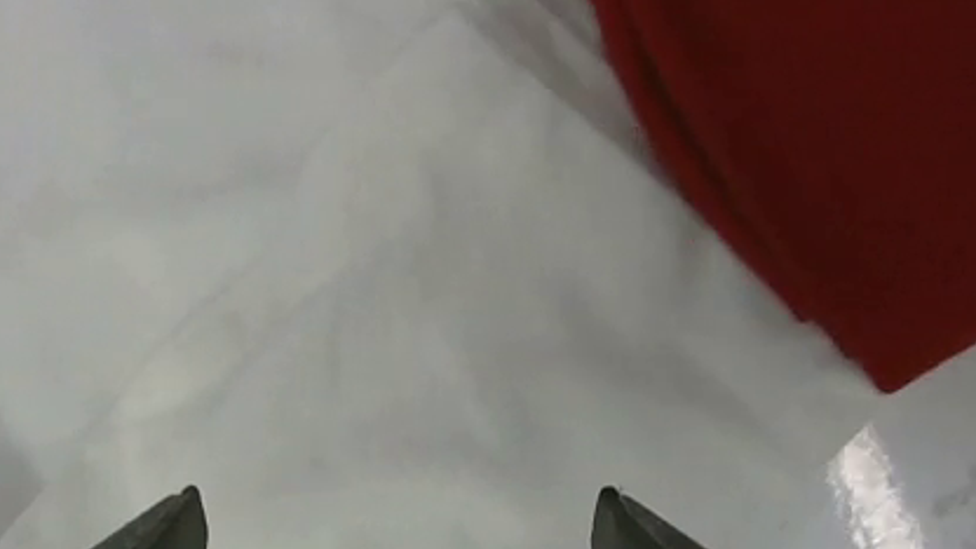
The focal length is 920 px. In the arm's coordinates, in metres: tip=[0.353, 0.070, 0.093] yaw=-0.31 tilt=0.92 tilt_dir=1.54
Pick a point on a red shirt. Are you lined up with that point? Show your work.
Red shirt: at (859, 38)
Going straight down, the gripper lands at: (510, 478)
Error right in the image ≈ 0.075 m
Error up in the image ≈ 0.087 m
Image right, in the arm's axes = (cos(yaw), sin(yaw)) = (cos(-0.31), sin(-0.31)) = (0.952, -0.305)
Image up, in the arm's axes = (-sin(yaw), cos(yaw)) = (0.305, 0.952)
Move = error right · image right + error up · image up = 0.075 · (0.952, -0.305) + 0.087 · (0.305, 0.952) = (0.098, 0.060) m
New position = tip + move = (0.353, 0.070) + (0.098, 0.060) = (0.451, 0.130) m
Length of the move = √(0.098² + 0.060²) = 0.115 m
Lined up (within 0.02 m)? 0.115 ≥ 0.02, so no
